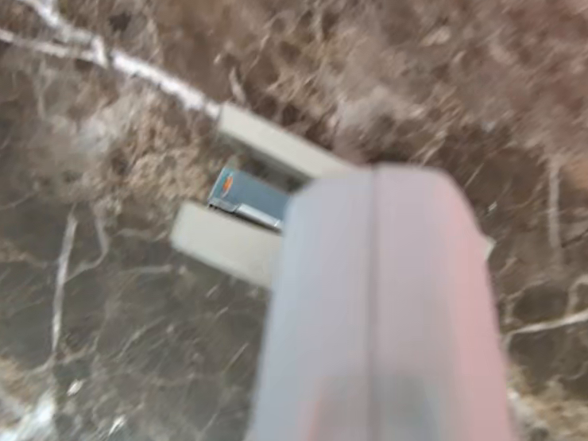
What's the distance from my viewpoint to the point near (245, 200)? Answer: The point near (245, 200) sits about 7.3 inches away.
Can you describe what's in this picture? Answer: A blurry view looks down past a pale grey gripper, with two light-coloured bars on either side of a small blue-grey object, over a brown marble-patterned surface with white veins.
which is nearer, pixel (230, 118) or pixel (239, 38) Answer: That would be pixel (230, 118).
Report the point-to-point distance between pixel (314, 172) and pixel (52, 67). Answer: Looks like 4.4 inches.
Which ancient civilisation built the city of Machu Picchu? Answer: The Inca
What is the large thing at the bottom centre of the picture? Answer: It looks like the pale, rounded body of a gripper, with a seam down its middle.
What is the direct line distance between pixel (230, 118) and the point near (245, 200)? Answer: The distance is about 1.0 inches.
